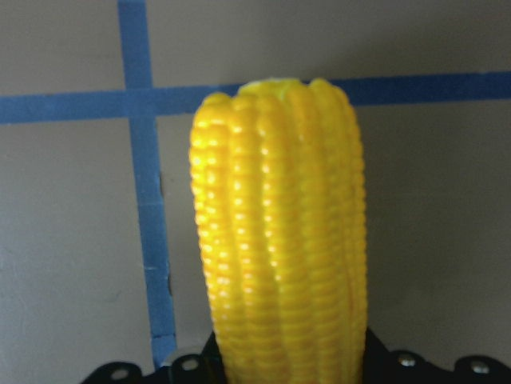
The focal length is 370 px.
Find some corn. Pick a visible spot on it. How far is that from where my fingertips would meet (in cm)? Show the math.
Where the fingertips would meet: at (286, 326), depth ~ 16.0 cm
Corn: at (277, 163), depth ~ 9.2 cm
Ahead = object depth - fingertip depth = 9.2 - 16.0 = -6.8 cm
Right of the fingertips ~ -0.7 cm
Down from the fingertips ~ -6.5 cm
Total distance = sqrt(ahead**2 + right**2 + down**2) = sqrt((-6.8)**2 + (-0.7)**2 + (-6.5)**2) = 9.4 cm
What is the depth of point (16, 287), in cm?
14.6
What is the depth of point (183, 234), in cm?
14.2
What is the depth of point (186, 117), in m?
0.13
